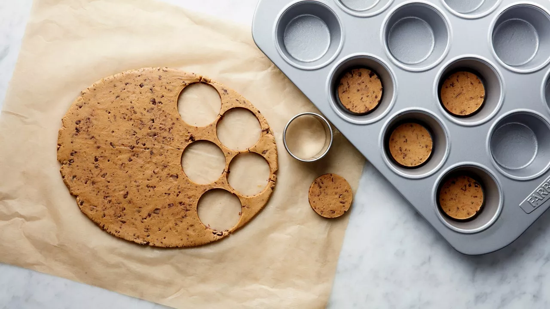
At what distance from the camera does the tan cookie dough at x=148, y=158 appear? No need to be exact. 20in, roughly.
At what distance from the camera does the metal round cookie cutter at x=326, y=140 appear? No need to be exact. 20in, roughly.
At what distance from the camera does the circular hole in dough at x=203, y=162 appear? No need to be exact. 20in, roughly.
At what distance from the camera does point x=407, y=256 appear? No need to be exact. 20in, roughly.
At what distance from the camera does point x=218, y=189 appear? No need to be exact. 20in, roughly.
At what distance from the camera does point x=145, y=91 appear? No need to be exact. 20in, roughly.
